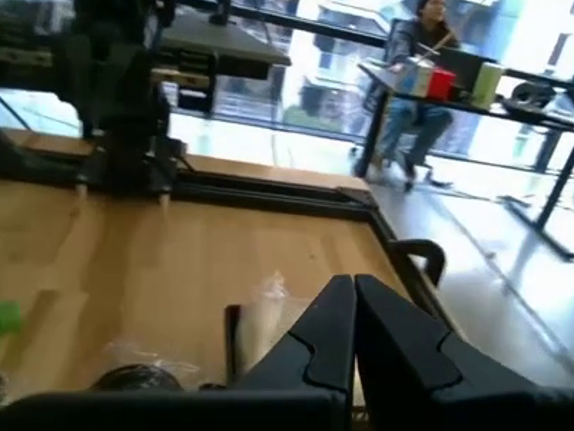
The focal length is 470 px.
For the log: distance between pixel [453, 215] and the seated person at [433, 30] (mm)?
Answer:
1188
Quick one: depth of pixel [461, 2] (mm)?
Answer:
3450
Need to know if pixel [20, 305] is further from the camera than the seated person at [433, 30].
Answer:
no
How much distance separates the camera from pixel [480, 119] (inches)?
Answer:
145.6
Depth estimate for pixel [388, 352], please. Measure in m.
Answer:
0.073
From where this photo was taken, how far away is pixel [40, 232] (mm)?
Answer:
542
